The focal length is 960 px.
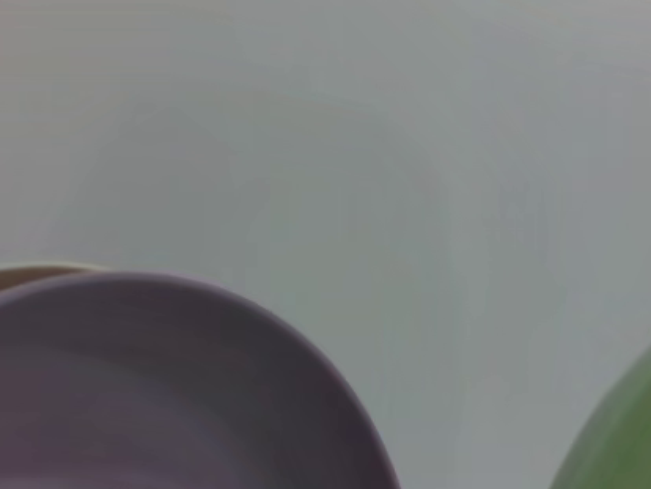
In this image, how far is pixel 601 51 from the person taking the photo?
49.3 centimetres

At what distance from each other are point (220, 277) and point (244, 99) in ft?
0.27

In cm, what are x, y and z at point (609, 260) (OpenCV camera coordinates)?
(13.8, 0.8, 48.0)

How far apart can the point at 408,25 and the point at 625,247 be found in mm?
152

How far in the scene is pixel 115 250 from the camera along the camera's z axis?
409 mm

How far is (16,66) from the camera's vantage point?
0.40m

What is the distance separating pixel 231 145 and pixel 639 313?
0.21 m

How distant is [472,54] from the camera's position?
0.47 metres

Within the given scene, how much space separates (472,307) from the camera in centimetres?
45.6

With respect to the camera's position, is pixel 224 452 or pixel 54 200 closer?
pixel 224 452

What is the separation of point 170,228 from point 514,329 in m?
0.17

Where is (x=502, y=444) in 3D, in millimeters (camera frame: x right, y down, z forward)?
(82, 93, 451)

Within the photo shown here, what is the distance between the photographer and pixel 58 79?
409 millimetres

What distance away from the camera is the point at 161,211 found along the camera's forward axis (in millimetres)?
418

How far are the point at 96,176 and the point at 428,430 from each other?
0.617 ft

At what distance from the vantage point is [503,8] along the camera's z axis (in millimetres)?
481

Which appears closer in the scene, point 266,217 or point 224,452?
point 224,452

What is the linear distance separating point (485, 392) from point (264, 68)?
18.2cm

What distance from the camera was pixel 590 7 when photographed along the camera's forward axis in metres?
0.49

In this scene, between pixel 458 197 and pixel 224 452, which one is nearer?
pixel 224 452

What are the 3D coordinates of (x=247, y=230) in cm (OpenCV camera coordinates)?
(-3.5, -0.6, 42.8)
